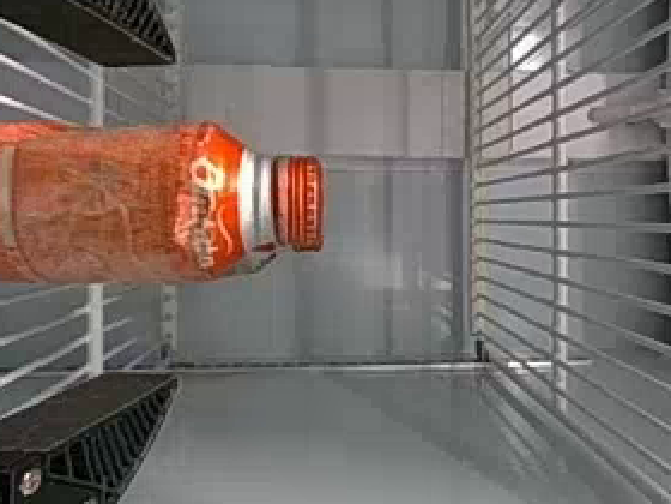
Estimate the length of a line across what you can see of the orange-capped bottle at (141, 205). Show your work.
Actual span ≈ 5.8 cm
Edge pixels: (141, 128), (141, 281)
Span in pixels = 281 - 128 = 153 px
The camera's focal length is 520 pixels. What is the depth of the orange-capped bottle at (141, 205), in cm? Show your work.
Distance = focal length × actual span / span in pixels = 520 × 5.8 / 153 = 19.7 cm
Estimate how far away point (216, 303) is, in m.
0.492
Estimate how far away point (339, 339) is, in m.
0.504
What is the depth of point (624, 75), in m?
0.506
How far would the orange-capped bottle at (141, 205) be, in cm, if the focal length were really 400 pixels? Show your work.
Distance = focal length × actual span / span in pixels = 400 × 5.8 / 153 = 15.2 cm
